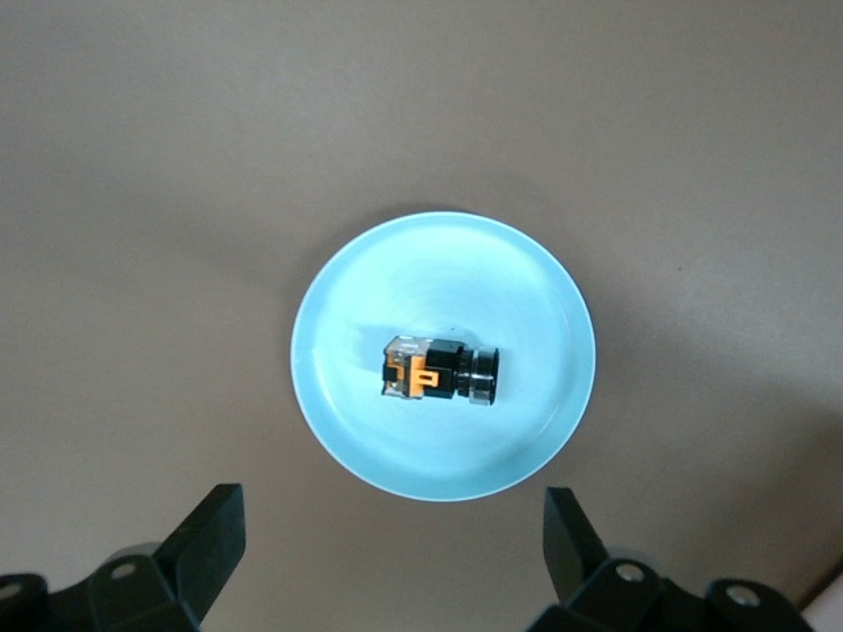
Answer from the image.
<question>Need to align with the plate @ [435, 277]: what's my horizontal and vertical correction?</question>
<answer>16 millimeters right, 76 millimeters up</answer>
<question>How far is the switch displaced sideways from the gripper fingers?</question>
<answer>17 millimeters right</answer>
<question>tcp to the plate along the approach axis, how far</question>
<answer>roughly 158 millimeters</answer>
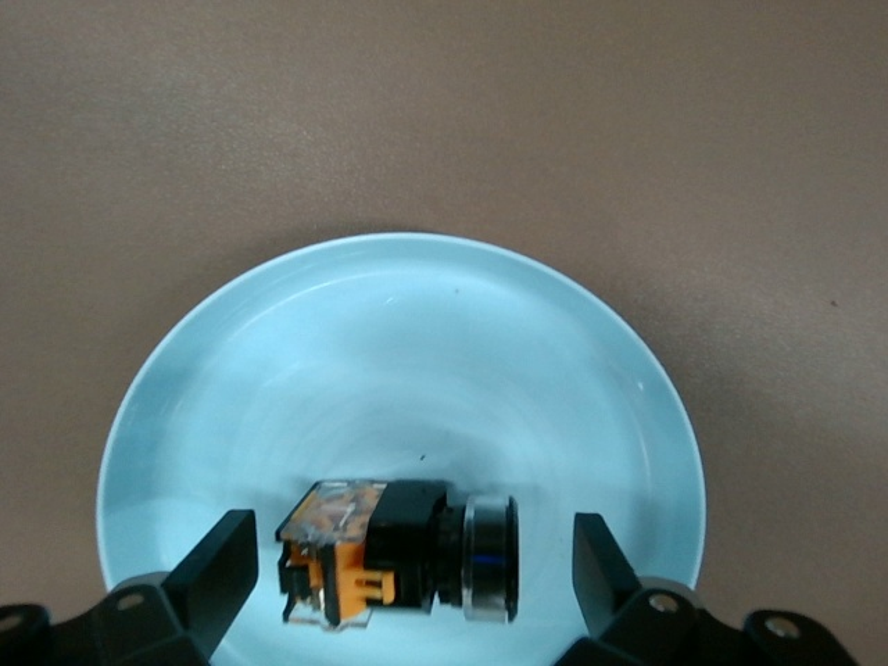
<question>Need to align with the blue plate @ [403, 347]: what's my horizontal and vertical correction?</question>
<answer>4 millimeters left, 59 millimeters up</answer>
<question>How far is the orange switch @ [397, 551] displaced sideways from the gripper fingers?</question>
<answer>4 millimeters left</answer>
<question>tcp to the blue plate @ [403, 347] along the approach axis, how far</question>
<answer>roughly 9 millimeters</answer>
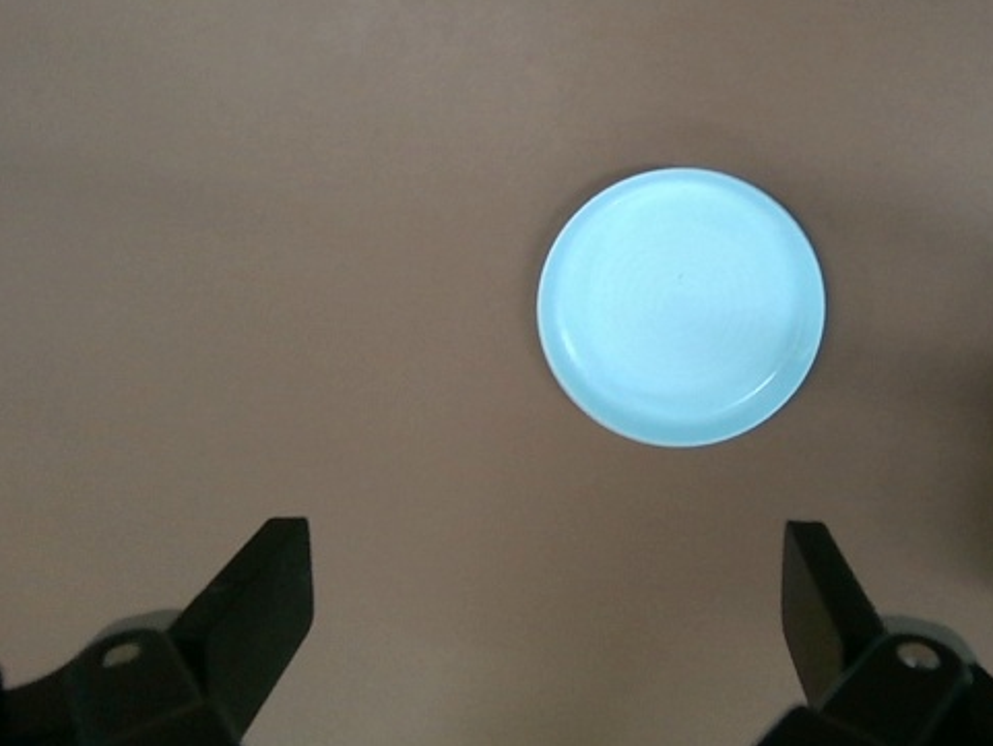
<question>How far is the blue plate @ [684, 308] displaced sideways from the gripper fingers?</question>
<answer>68 millimeters right</answer>
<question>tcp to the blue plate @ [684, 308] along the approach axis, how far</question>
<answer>roughly 373 millimeters</answer>
